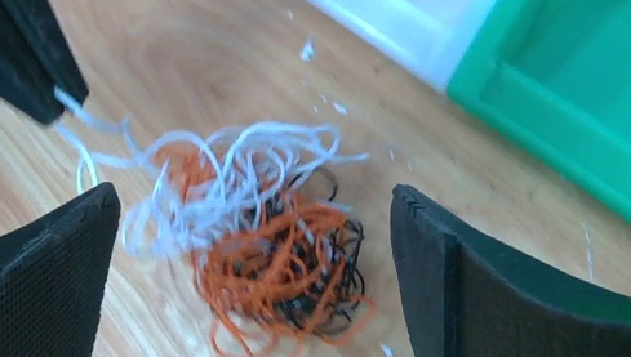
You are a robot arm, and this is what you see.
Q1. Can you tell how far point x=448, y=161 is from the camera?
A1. Maybe 28.8 centimetres.

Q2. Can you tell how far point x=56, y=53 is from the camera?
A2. Maybe 13.6 centimetres.

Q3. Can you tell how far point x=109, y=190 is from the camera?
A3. Maybe 14.0 centimetres.

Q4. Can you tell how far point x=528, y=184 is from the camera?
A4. Maybe 28.0 centimetres.

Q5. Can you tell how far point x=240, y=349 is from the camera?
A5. Maybe 27.0 centimetres.

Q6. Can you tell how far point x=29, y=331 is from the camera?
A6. Maybe 9.5 centimetres.

